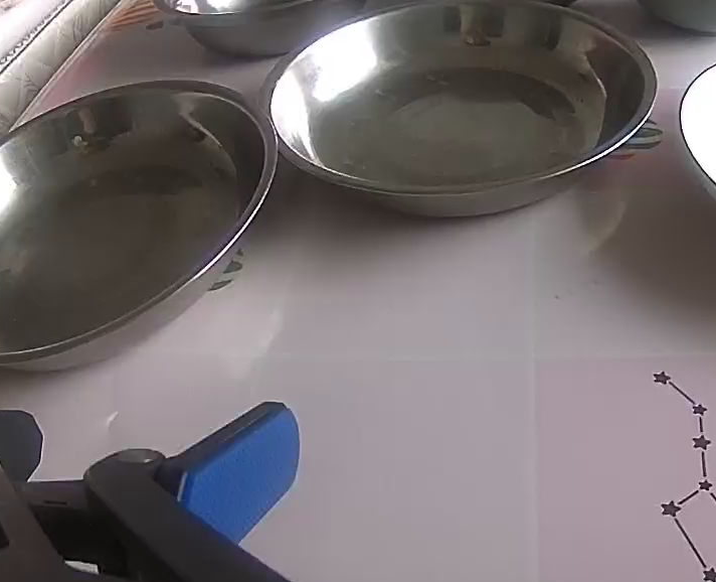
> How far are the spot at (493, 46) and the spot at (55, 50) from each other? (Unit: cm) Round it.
About 49 cm.
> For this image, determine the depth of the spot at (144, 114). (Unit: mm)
Approximately 388 mm.
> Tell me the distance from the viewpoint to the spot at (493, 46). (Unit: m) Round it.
0.41 m or so.
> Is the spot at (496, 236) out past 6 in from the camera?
Yes
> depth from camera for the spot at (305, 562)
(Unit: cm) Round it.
About 23 cm.
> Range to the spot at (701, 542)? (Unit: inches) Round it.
It's roughly 8 in from the lens.
